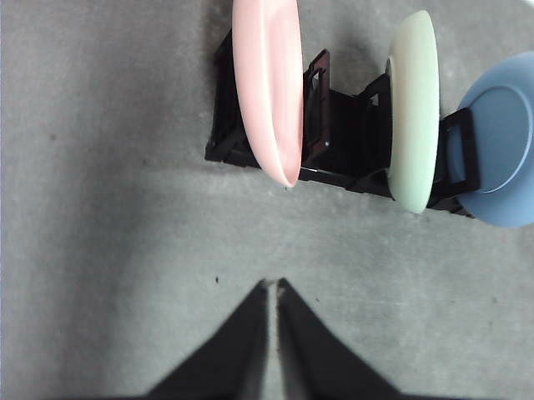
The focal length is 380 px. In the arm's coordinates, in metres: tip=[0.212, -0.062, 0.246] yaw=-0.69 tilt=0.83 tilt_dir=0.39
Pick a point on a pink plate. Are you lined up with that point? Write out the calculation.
Pink plate: at (269, 83)
Spot straight below the gripper: (148, 321)
Offset right in the image ≈ 0.037 m
Offset up in the image ≈ 0.147 m
Image right, in the arm's axes = (cos(yaw), sin(yaw)) = (cos(-0.69), sin(-0.69)) = (0.771, -0.637)
Image up, in the arm's axes = (-sin(yaw), cos(yaw)) = (0.637, 0.771)
Move = offset right × image right + offset up × image up = 0.037 × (0.771, -0.637) + 0.147 × (0.637, 0.771) = (0.122, 0.090) m
Target = tip + move = (0.212, -0.062) + (0.122, 0.090) = (0.334, 0.028) m
Length of the move = √(0.122² + 0.090²) = 0.152 m
Lined up (within 0.02 m)? 0.152 ≥ 0.02, so no
